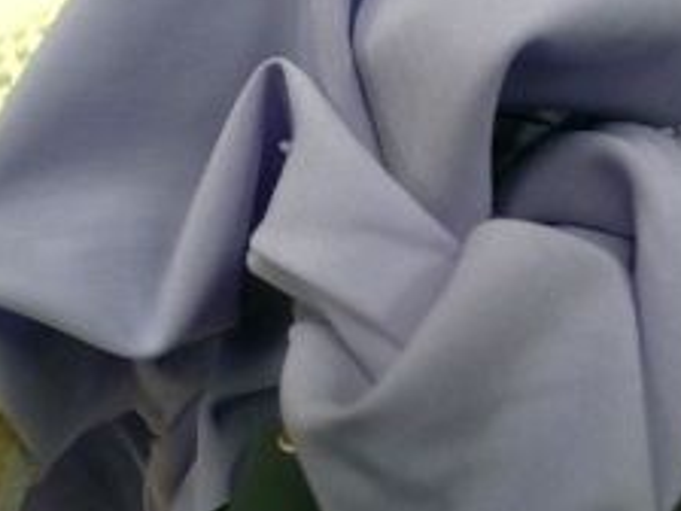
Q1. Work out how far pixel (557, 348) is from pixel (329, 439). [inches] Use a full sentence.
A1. The Euclidean distance from pixel (557, 348) to pixel (329, 439) measures 0.9 inches.

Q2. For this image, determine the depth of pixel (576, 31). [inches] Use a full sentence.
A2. From the viewpoint of this photo, pixel (576, 31) is 2.4 inches away.

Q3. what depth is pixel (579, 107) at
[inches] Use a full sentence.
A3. The distance between the lens and pixel (579, 107) is 2.8 inches.

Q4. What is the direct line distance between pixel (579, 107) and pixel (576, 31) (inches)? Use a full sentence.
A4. In the real scene, pixel (579, 107) and pixel (576, 31) are separated by 0.4 inches, point to point.

